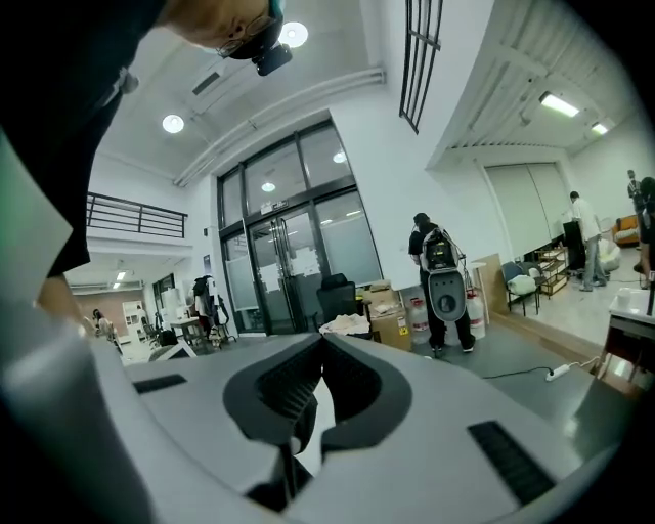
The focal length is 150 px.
how far is the point at (x=355, y=280) from the person at (x=418, y=242) in real life 1.35 meters
depth from camera for the point at (x=312, y=193) 2.80 meters
For the person at (x=418, y=242) and the point at (x=373, y=259), whose distance to the camera is larger? the point at (x=373, y=259)
Give an estimate of the distance between the point at (x=403, y=314) and the point at (x=312, y=193). 2.50 meters
